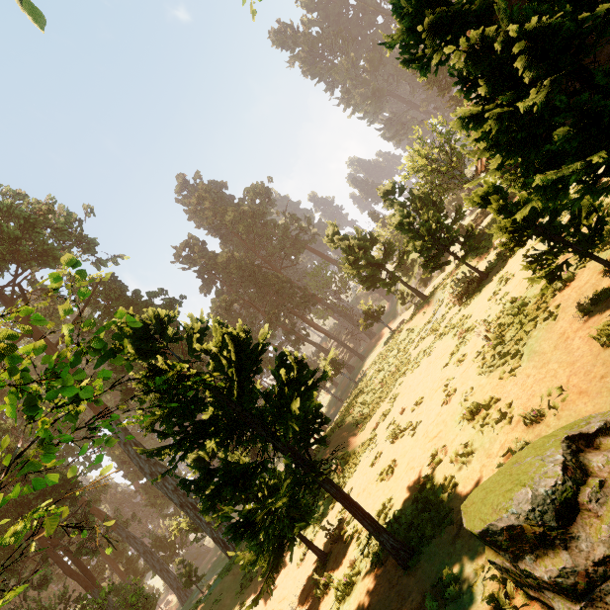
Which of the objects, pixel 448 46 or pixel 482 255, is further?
pixel 482 255

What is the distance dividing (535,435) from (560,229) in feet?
14.2

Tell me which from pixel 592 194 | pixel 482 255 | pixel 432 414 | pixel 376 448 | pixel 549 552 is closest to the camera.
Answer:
pixel 549 552

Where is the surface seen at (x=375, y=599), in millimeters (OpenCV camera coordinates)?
(1532, 6452, 6894)

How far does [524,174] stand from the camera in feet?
15.8

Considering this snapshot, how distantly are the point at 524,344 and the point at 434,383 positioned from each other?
5.26 meters

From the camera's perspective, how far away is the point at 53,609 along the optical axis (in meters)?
23.8

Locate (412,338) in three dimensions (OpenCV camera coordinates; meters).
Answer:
(8.44, 2.66, 24.84)

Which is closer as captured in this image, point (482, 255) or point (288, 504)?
point (288, 504)

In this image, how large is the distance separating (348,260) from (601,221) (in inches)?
905

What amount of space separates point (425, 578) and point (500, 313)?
29.6 feet

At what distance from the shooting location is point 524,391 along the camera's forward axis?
7332 mm

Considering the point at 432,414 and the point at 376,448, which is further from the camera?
the point at 376,448

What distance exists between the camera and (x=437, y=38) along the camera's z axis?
153 inches

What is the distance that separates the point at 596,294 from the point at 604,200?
5258 mm

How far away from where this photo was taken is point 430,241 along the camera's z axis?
17.5 m

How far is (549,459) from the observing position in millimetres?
3727

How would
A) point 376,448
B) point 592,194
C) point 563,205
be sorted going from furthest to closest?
point 376,448 → point 563,205 → point 592,194

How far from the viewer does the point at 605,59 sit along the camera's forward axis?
42.8 ft

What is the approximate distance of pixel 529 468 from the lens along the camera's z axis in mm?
3790

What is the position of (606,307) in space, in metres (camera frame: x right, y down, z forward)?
(6.30, 0.07, 6.65)

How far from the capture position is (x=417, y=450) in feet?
33.9

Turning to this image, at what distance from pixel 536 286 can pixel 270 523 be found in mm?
10830
